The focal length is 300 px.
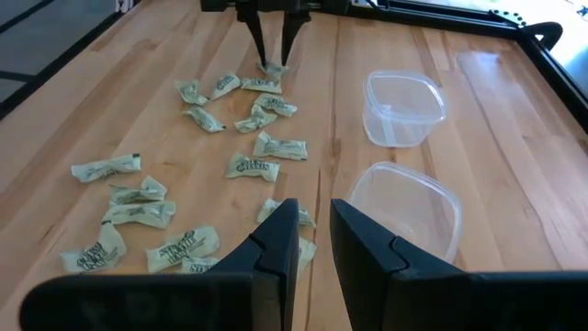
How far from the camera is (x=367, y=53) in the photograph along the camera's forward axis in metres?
0.496

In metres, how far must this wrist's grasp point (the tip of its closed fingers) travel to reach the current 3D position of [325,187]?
0.203

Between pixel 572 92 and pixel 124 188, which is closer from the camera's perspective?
pixel 124 188

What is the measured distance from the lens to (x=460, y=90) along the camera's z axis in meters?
0.448

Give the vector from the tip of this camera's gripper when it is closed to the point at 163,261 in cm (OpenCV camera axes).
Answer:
(-11.6, 6.1, 13.4)

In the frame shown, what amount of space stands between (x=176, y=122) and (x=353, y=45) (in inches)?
12.83

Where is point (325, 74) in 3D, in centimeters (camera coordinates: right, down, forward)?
(5.0, -13.4, 44.7)

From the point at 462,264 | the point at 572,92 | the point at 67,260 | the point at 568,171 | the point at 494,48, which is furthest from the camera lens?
the point at 494,48

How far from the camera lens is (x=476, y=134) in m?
0.384

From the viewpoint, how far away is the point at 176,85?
0.398m

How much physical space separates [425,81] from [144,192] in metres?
0.331

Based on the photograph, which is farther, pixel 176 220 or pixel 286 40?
pixel 286 40

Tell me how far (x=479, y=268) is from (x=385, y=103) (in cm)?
20.1

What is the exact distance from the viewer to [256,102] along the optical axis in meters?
0.388

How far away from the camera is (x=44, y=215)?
0.264 metres

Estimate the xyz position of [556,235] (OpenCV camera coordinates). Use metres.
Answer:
(0.262, 0.072, 0.294)

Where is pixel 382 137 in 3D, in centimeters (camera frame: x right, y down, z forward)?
(10.4, -3.0, 34.4)

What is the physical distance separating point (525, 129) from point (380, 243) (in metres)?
0.443

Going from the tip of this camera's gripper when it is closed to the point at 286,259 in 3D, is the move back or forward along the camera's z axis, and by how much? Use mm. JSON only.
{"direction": "back", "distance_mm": 45}

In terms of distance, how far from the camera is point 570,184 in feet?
1.116

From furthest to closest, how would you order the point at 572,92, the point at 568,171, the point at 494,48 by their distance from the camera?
the point at 494,48 > the point at 572,92 > the point at 568,171

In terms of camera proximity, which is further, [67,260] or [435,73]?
[435,73]

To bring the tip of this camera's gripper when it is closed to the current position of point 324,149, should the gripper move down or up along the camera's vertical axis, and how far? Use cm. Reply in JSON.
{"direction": "up", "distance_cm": 3.5}

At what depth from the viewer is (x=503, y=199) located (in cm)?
31.9

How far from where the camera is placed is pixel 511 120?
40.9cm

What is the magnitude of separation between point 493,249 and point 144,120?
1.289ft

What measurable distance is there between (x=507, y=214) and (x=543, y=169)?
101 millimetres
